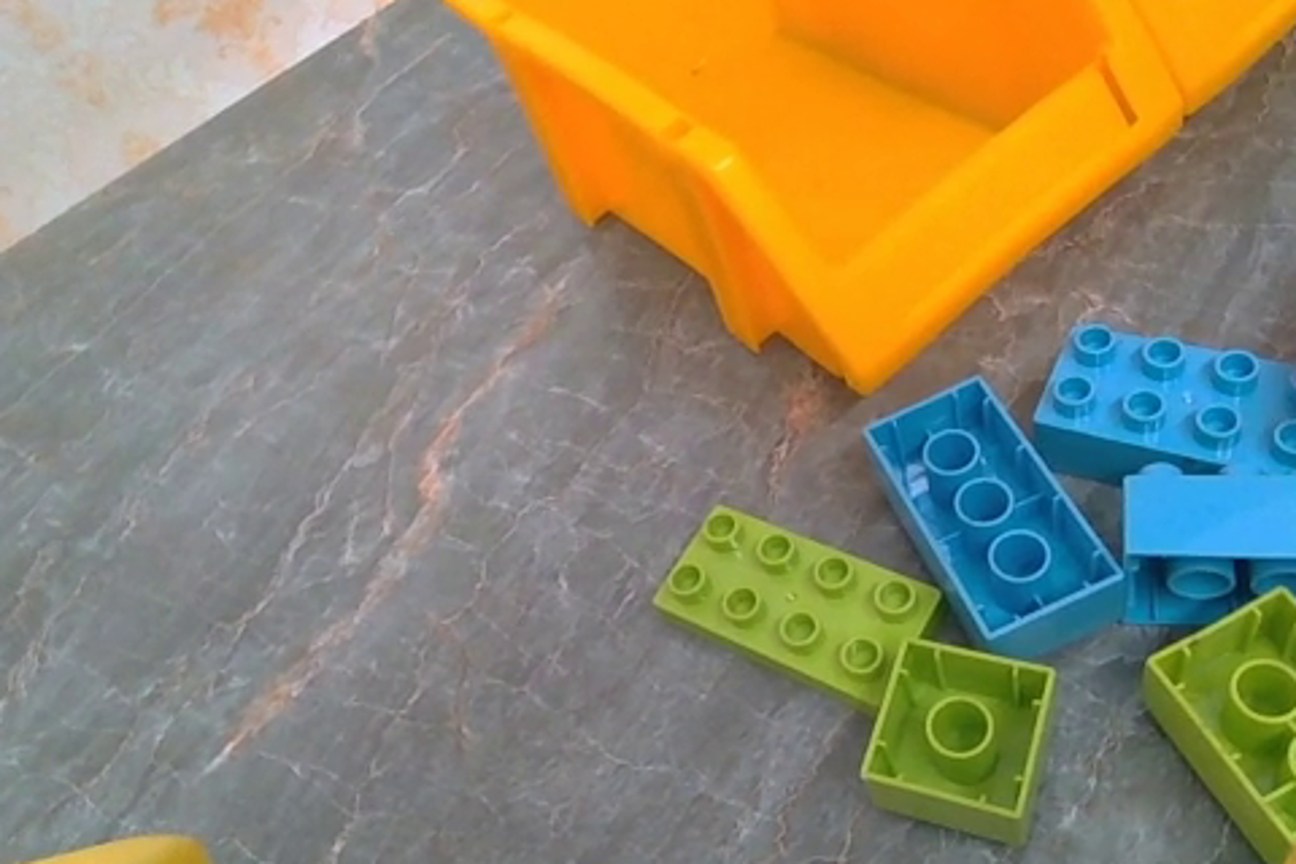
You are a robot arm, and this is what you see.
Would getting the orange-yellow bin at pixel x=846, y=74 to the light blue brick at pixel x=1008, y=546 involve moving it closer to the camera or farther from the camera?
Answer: Closer.
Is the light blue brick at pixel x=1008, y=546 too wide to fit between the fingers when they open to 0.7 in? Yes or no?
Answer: Yes.
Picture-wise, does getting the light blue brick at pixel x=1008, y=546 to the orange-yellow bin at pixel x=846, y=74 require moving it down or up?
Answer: Up.
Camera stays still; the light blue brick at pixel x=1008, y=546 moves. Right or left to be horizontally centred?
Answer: Left.
